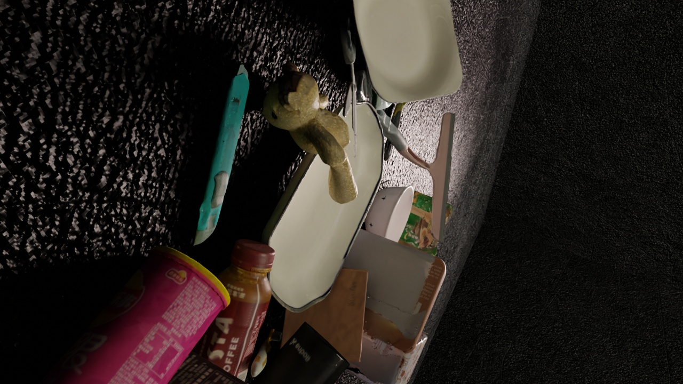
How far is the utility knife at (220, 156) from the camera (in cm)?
41.1
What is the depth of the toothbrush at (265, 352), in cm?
54.6
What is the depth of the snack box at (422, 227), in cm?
102.2
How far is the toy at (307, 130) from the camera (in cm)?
47.9
